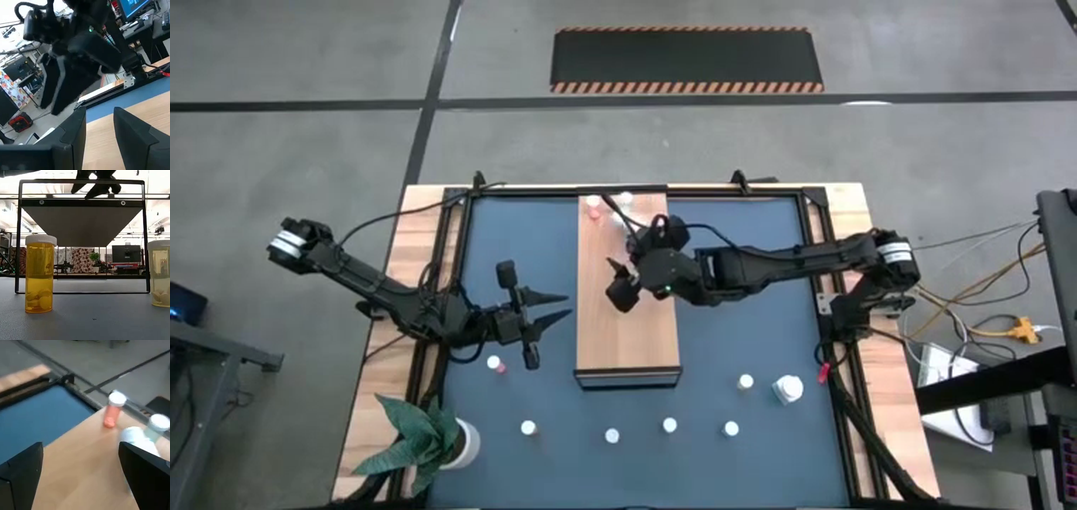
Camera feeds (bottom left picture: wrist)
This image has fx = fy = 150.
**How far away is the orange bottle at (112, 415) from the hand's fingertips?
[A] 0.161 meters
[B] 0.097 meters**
[A]

